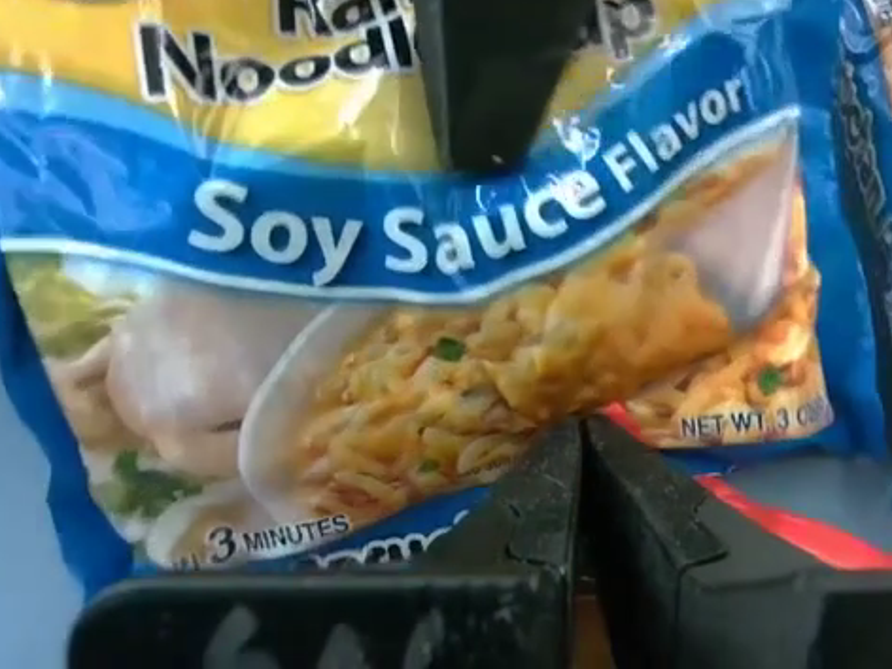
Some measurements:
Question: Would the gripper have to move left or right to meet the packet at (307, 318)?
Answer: Left

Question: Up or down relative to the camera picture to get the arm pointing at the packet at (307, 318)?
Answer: Up

